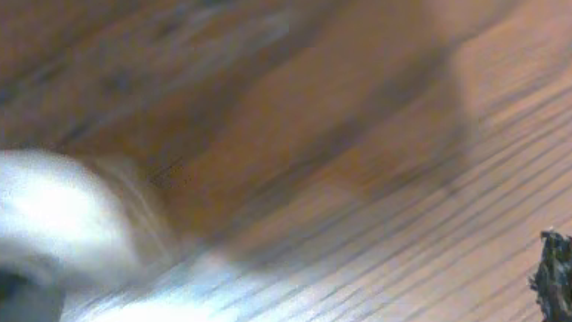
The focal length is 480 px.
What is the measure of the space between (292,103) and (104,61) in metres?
0.04

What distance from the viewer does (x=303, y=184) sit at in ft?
0.35

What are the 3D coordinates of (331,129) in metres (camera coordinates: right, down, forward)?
(0.010, -0.007, 0.107)

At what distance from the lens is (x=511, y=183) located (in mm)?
121

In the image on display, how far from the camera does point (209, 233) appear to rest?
10.6 cm

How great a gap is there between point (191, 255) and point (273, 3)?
2.23 inches

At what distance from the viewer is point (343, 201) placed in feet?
0.36

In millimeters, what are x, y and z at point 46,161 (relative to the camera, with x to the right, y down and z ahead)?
(-47, 0, 95)

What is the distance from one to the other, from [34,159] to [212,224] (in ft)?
0.12

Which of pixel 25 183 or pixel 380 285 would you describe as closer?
pixel 25 183

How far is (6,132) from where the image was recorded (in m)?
0.09

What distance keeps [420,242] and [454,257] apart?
1.1 centimetres

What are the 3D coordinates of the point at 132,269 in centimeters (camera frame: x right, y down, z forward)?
(-3.2, 2.3, 10.3)

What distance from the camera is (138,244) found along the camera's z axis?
0.10 metres

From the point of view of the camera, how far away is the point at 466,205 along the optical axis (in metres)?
0.12

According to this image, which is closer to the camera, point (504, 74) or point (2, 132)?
point (2, 132)

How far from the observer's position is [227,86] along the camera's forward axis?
10.0 cm

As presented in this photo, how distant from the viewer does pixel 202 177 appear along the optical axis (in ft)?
0.34

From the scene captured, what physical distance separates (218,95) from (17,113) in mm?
39

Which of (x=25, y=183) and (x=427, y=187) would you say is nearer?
(x=25, y=183)
